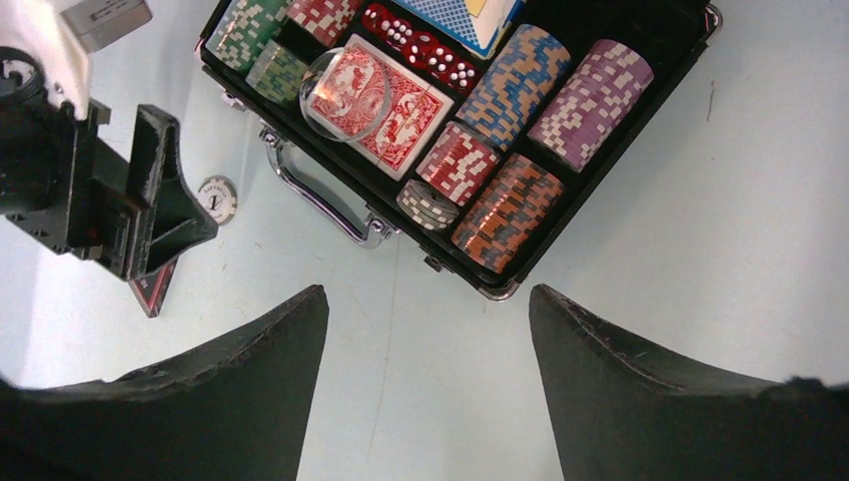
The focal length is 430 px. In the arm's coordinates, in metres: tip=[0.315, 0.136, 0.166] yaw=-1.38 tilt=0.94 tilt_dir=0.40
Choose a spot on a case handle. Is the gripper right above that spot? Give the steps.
Case handle: pixel (372, 229)
Going straight down, the gripper lands at: (481, 274)
Error right in the picture ≈ -0.076 m
Error up in the picture ≈ 0.030 m
Picture right, in the arm's axes = (cos(yaw), sin(yaw)) = (cos(-1.38), sin(-1.38)) = (0.190, -0.982)
Picture up, in the arm's axes = (-sin(yaw), cos(yaw)) = (0.982, 0.190)
Move = error right * picture right + error up * picture up = -0.076 * (0.190, -0.982) + 0.030 * (0.982, 0.190) = (0.015, 0.080) m
Goal = tip + move = (0.315, 0.136) + (0.015, 0.080) = (0.330, 0.216) m
Length of the move = sqrt(0.015^2 + 0.080^2) = 0.081 m
Lined up (within 0.02 m)? 0.081 >= 0.02, so no
